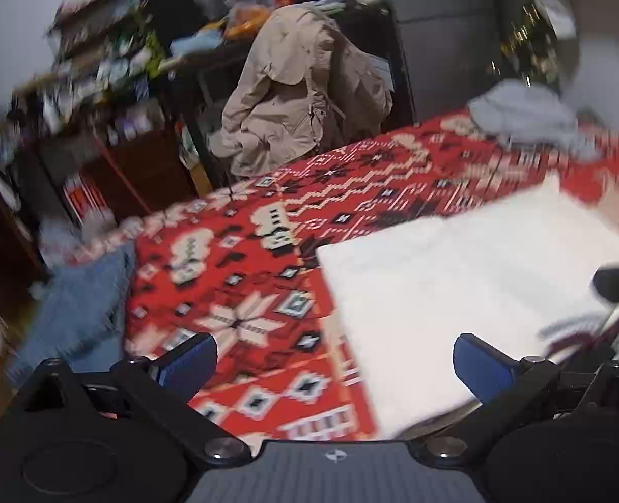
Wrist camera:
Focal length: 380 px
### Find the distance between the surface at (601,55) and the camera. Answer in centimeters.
92 cm

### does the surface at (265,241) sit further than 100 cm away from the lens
No

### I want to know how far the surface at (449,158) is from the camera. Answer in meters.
0.54 m

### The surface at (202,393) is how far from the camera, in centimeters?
32 cm

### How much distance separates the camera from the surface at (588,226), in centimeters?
31 cm

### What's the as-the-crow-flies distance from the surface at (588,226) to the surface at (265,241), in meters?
0.38 m

